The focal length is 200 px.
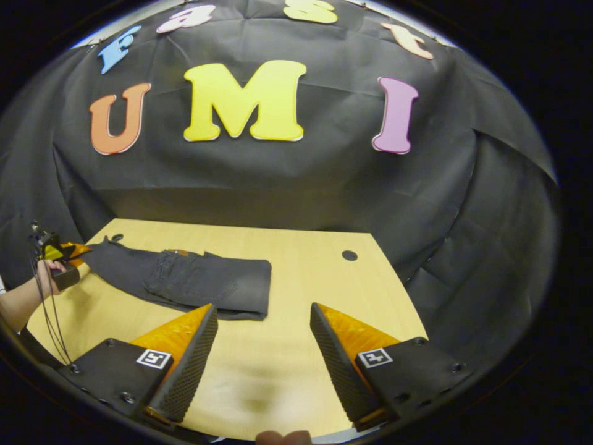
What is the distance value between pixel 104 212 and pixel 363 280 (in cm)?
116.8

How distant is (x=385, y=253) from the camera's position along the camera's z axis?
0.83 metres

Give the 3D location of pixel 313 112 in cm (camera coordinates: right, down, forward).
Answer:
(6.3, -35.6, 48.8)

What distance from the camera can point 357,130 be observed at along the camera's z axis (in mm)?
512

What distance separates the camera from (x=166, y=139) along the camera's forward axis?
0.50 metres

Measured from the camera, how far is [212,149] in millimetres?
540

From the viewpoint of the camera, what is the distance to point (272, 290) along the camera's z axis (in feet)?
1.54

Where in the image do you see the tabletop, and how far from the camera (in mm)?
(117, 237), 549 mm

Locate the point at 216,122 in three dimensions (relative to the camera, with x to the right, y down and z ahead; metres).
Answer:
(-0.227, -0.348, 0.492)

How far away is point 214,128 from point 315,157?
328mm

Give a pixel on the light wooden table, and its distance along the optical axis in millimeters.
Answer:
(300,296), 461 millimeters

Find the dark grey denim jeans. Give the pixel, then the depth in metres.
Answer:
[188, 281], 0.392 metres

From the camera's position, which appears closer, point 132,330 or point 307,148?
point 132,330

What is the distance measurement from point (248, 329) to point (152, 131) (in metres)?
0.74

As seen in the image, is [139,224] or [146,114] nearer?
[146,114]

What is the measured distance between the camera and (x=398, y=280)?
533 mm

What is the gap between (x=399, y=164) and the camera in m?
0.58

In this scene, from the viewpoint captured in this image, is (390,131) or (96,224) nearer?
(390,131)

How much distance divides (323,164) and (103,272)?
78.5 centimetres

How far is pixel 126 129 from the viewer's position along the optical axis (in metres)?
0.44
